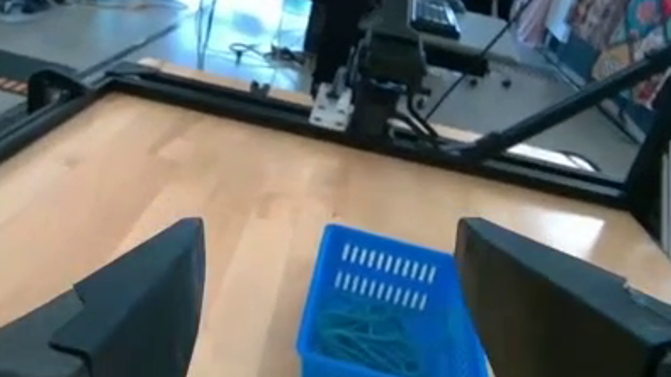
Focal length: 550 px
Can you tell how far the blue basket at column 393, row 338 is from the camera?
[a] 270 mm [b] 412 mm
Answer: [b] 412 mm
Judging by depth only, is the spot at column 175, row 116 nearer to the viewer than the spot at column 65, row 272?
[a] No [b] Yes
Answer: [a] No
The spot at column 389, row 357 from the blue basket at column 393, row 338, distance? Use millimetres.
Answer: 19 mm
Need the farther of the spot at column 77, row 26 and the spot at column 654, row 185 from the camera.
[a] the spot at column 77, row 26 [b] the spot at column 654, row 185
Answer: [a] the spot at column 77, row 26
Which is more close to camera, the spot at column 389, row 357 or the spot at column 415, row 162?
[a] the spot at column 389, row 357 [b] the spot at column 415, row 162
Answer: [a] the spot at column 389, row 357
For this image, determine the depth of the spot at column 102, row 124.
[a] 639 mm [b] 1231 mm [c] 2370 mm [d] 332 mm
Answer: [a] 639 mm
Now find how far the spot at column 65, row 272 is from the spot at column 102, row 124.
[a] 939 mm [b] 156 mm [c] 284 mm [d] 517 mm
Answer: [c] 284 mm
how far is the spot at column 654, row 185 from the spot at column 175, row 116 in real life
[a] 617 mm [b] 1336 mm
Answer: [a] 617 mm
